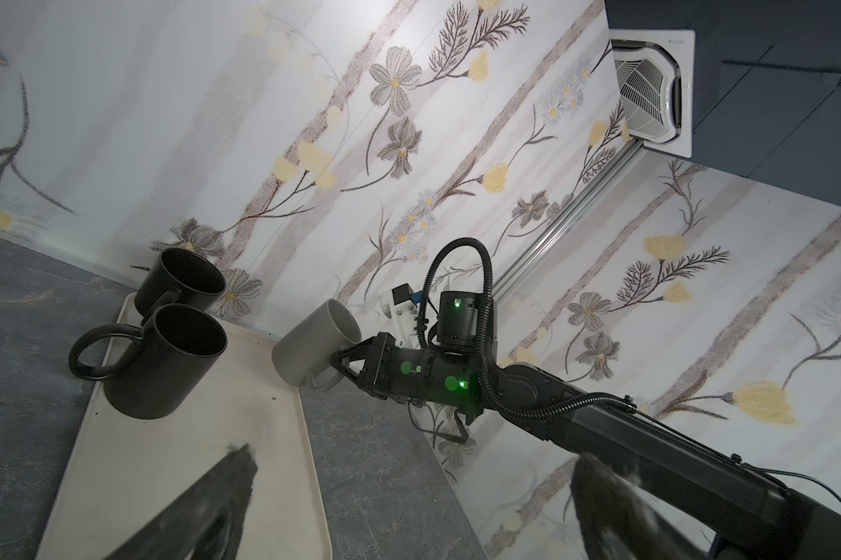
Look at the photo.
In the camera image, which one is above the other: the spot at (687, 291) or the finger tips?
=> the spot at (687, 291)
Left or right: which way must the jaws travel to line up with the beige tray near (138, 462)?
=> left
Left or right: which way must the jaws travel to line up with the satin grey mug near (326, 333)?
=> left
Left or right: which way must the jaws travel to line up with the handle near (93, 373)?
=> left
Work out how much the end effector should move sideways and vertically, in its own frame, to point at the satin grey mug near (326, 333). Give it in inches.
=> left 4.5 in; down 6.6 in
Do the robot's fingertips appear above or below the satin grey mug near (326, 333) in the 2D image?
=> below
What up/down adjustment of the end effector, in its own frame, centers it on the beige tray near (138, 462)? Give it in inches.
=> down 8.1 in
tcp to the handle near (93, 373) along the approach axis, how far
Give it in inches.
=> 7.8 in
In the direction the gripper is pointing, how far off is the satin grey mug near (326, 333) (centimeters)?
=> 30.7 cm
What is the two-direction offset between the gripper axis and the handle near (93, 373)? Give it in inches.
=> left 12.8 in; down 5.4 in
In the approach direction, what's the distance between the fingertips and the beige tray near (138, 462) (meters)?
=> 0.153 m
